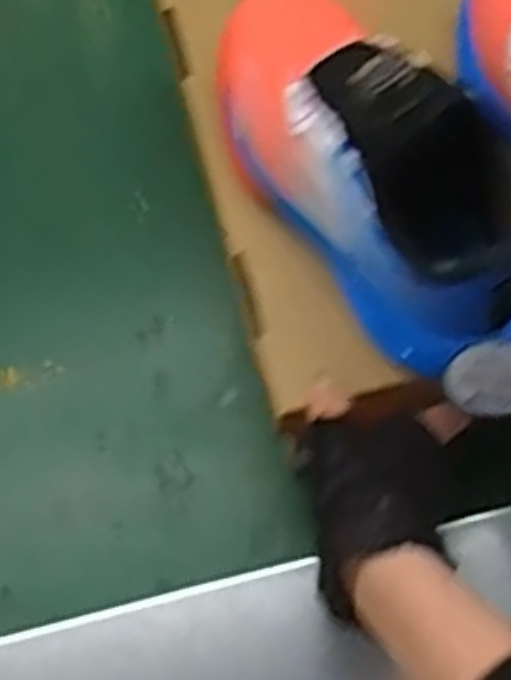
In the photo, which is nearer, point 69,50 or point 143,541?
point 143,541

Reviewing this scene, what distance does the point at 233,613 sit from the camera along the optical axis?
0.562m

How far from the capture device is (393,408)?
20.68 inches

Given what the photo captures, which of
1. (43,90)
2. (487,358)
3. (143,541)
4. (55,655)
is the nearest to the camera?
(487,358)

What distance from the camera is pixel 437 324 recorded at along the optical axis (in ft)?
1.573

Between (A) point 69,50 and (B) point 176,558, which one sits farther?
(A) point 69,50

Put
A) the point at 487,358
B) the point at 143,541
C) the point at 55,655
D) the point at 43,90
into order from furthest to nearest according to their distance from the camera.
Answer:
the point at 43,90
the point at 143,541
the point at 55,655
the point at 487,358

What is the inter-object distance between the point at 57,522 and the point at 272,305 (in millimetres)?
199

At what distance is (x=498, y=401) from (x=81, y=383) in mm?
272

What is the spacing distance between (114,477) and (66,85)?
0.326 meters

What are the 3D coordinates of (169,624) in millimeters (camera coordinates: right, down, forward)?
(-47, 155, 563)

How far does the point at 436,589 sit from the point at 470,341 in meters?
0.122

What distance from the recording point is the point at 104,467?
2.086 feet

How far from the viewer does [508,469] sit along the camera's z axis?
0.588 metres

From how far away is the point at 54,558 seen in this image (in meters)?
0.617

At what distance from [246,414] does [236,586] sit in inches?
4.65

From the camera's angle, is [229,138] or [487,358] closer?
[487,358]

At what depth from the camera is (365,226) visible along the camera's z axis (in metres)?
0.468

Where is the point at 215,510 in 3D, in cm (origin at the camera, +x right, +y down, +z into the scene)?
(-2.4, 10.2, 62.0)

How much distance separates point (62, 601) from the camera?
60.7 cm

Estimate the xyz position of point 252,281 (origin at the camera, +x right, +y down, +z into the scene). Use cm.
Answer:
(-0.2, -3.0, 55.0)

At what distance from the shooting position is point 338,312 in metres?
0.534

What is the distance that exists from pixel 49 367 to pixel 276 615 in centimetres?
21.7
